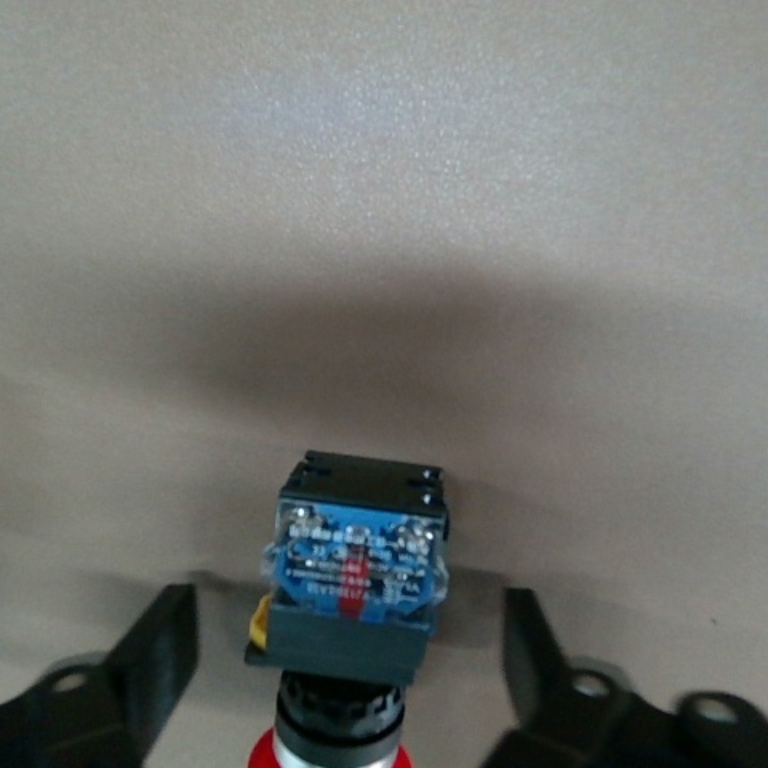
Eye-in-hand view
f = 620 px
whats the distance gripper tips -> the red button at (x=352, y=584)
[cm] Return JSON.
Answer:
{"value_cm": 4.5}
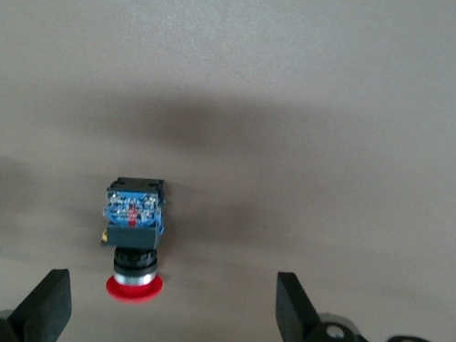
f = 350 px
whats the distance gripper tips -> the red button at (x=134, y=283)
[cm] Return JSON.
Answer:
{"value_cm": 8.0}
